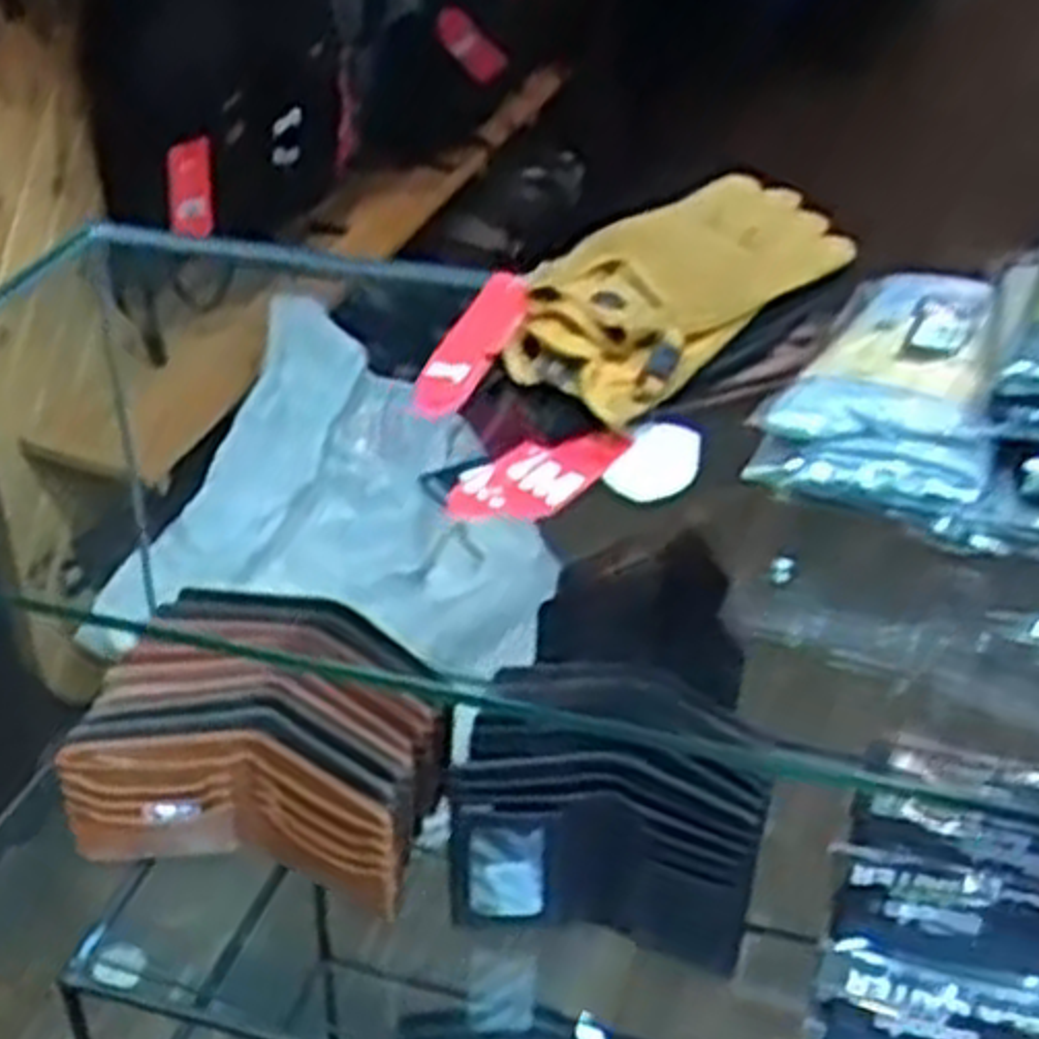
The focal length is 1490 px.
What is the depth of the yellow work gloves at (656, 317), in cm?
75.2
